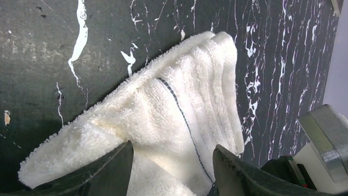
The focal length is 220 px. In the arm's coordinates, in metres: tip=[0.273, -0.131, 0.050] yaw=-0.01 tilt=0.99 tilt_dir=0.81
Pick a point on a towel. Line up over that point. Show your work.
Towel: pixel (186, 114)
Where the gripper would land: (152, 142)
Error right in the picture ≈ 0.038 m
Error up in the picture ≈ 0.016 m
Picture right, in the arm's axes = (cos(yaw), sin(yaw)) = (cos(-0.01), sin(-0.01)) = (1.000, -0.010)
Picture up, in the arm's axes = (-sin(yaw), cos(yaw)) = (0.010, 1.000)
Move = error right · picture right + error up · picture up = 0.038 · (1.000, -0.010) + 0.016 · (0.010, 1.000) = (0.038, 0.016) m
Target = tip + move = (0.273, -0.131) + (0.038, 0.016) = (0.311, -0.115) m
Distance to move = √(0.038² + 0.016²) = 0.041 m
Lined up before moving (within 0.02 m)? 0.041 ≥ 0.02, so no
